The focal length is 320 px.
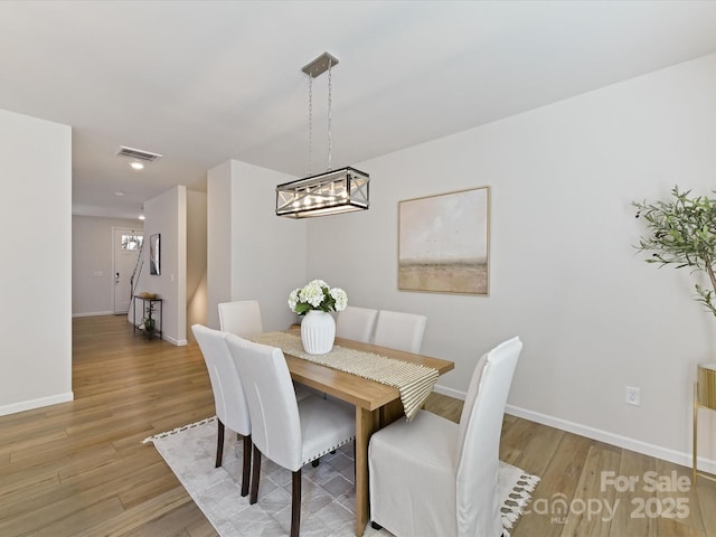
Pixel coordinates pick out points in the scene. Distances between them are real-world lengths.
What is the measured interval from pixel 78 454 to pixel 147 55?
8.88ft

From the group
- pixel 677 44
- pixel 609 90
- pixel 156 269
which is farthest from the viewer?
pixel 156 269

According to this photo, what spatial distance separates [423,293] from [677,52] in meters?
2.52

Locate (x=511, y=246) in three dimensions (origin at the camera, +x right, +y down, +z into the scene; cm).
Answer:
(136, -19, 283)

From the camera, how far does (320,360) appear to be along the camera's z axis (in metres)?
2.00

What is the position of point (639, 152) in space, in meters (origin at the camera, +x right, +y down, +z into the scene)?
(1.98, -0.81, 2.25)

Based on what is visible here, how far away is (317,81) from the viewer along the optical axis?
2.31 metres

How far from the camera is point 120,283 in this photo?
28.1 ft

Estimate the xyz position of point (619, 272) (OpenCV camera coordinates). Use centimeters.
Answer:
(189, 3, 232)

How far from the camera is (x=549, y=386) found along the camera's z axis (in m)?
2.63

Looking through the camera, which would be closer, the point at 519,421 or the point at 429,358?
the point at 429,358

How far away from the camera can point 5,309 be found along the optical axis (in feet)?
9.18

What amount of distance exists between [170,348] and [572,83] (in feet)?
19.3

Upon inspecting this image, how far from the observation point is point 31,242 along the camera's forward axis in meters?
2.92

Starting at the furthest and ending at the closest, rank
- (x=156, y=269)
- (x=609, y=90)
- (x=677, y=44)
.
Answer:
(x=156, y=269) → (x=609, y=90) → (x=677, y=44)

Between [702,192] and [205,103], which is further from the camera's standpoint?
[205,103]

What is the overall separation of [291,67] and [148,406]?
3120 mm

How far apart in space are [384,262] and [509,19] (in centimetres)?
249

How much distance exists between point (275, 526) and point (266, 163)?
149 inches

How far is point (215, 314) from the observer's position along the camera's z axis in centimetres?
422

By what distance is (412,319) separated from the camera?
2432mm

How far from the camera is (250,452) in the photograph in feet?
6.00

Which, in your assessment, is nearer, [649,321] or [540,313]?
[649,321]
